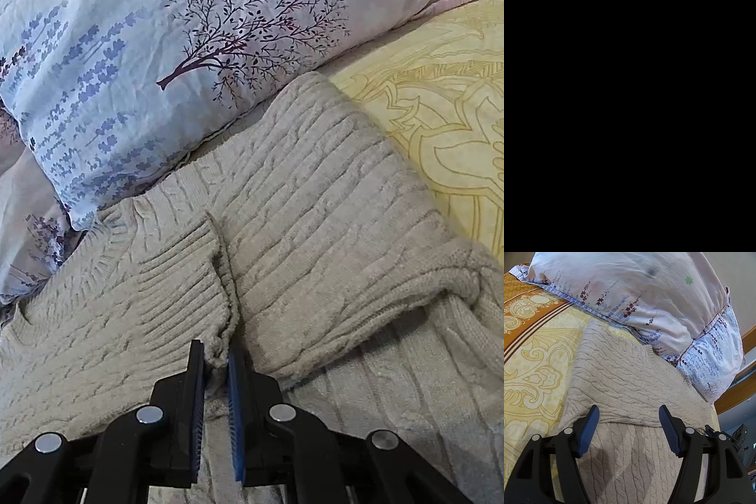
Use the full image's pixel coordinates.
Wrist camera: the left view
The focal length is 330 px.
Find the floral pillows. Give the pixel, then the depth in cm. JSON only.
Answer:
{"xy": [121, 59], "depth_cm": 18.5}

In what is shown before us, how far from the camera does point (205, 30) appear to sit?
0.577 ft

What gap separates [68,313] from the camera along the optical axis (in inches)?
9.36

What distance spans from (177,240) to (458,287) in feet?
0.458

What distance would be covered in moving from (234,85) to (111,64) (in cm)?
8.7

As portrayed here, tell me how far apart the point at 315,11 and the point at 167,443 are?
236mm

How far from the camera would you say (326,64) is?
216 mm

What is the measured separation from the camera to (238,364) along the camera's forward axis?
103 mm

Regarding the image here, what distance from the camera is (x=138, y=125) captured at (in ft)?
0.689

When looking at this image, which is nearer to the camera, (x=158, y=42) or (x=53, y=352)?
(x=158, y=42)

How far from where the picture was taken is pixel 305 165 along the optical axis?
14.1cm

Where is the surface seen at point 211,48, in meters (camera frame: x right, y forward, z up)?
(-0.022, 0.183, 0.132)

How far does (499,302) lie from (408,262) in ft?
0.101

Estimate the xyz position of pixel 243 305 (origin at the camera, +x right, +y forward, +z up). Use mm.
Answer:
(-3, 133, -21)

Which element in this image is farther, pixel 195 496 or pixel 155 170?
pixel 155 170

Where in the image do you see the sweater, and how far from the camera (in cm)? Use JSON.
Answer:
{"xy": [325, 218], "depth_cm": 12.4}

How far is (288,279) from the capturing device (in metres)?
0.123

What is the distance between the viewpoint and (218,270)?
142 millimetres

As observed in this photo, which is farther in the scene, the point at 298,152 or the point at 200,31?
the point at 200,31
